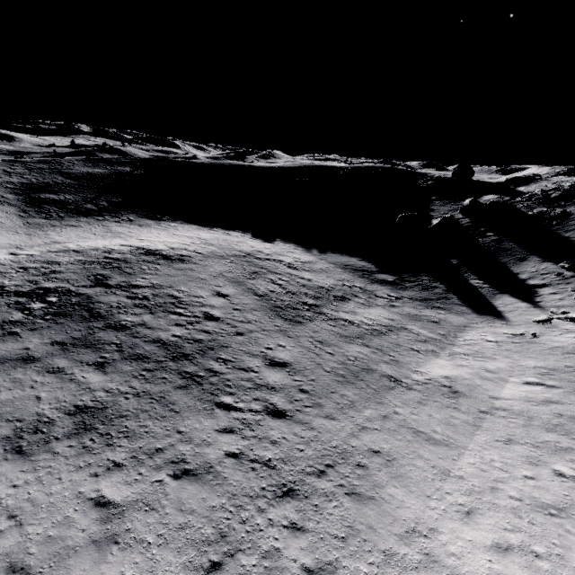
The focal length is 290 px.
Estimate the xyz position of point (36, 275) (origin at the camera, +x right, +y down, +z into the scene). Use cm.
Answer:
(-1806, -87, 2067)

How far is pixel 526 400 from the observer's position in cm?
1363

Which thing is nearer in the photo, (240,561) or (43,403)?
(240,561)

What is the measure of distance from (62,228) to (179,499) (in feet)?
112

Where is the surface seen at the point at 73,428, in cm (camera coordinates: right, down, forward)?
(-796, 522, 1068)

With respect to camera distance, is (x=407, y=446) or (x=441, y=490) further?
(x=407, y=446)

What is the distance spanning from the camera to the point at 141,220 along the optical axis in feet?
124

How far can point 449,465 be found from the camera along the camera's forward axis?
35.3 ft

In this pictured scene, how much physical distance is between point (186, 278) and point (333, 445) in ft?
53.5

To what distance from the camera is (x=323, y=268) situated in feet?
93.8

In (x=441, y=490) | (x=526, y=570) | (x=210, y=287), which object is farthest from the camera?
(x=210, y=287)

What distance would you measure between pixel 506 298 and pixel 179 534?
2563 cm

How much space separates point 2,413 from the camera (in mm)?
10836

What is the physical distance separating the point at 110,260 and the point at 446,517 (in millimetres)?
26534

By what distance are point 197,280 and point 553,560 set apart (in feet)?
71.2

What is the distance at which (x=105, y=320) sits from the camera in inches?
656

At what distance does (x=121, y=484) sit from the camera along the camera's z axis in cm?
906

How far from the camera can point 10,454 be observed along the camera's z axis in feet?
31.3

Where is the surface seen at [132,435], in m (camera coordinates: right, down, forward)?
(-5.74, 5.47, 10.65)

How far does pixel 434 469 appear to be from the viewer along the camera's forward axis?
10594 mm

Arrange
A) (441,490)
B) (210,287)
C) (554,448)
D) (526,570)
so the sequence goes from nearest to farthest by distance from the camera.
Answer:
(526,570), (441,490), (554,448), (210,287)

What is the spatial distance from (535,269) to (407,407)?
20725 mm

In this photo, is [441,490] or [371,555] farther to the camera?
[441,490]
